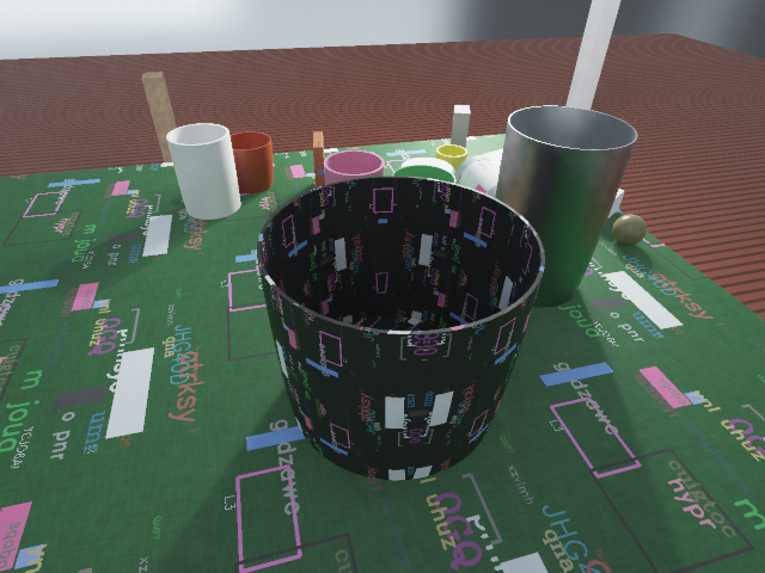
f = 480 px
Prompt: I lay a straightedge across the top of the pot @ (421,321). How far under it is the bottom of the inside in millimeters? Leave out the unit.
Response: 153

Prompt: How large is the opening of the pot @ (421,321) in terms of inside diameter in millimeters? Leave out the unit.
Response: 192

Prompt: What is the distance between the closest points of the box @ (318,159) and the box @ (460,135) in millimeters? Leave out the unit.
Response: 233

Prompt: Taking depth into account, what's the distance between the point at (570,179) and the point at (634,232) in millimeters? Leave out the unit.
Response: 232

